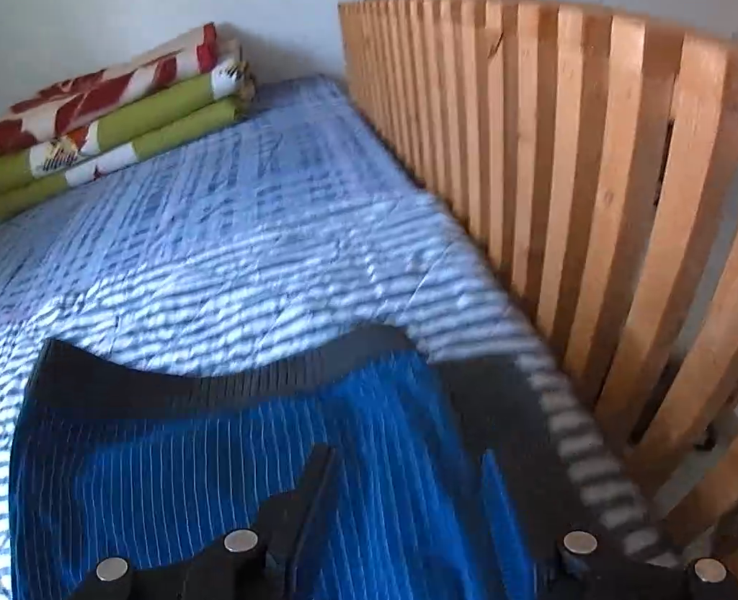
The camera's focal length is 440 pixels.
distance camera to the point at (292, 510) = 3.3 in
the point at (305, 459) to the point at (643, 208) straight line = 9.1 in
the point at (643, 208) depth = 8.9 in
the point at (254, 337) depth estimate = 16.3 in
